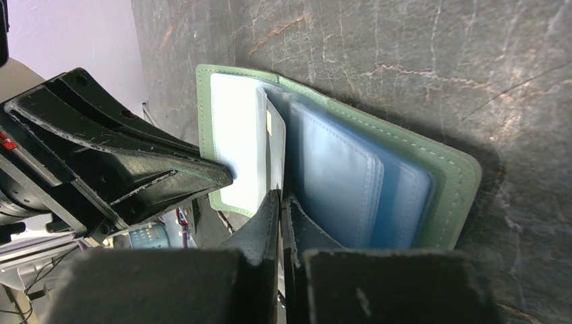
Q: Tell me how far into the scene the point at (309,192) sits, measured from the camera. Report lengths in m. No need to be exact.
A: 0.13
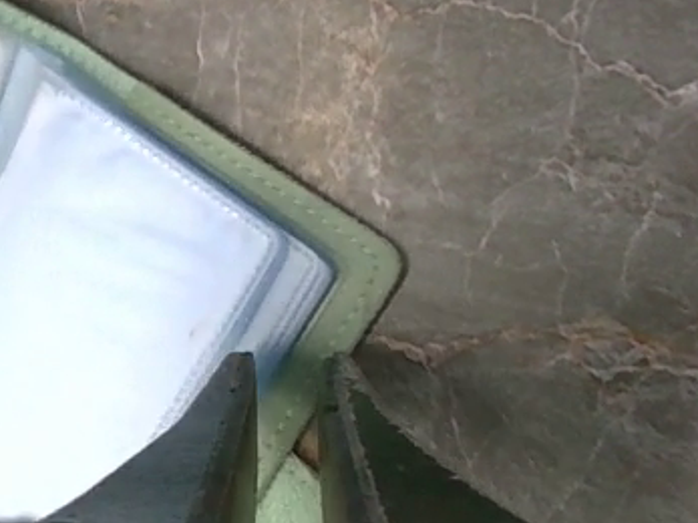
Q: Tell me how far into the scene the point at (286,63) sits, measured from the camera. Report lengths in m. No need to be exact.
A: 0.15
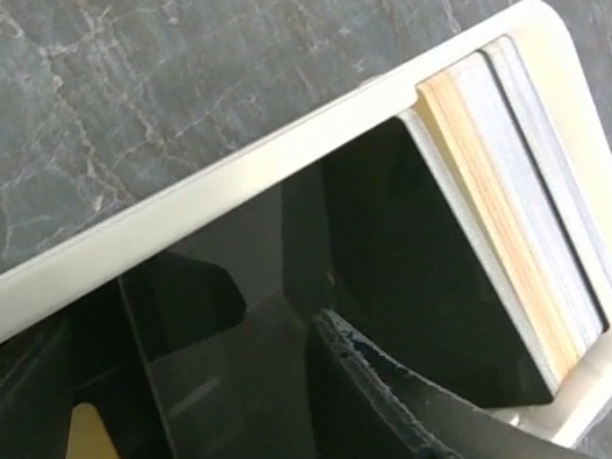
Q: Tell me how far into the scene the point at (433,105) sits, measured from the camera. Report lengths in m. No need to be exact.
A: 0.16
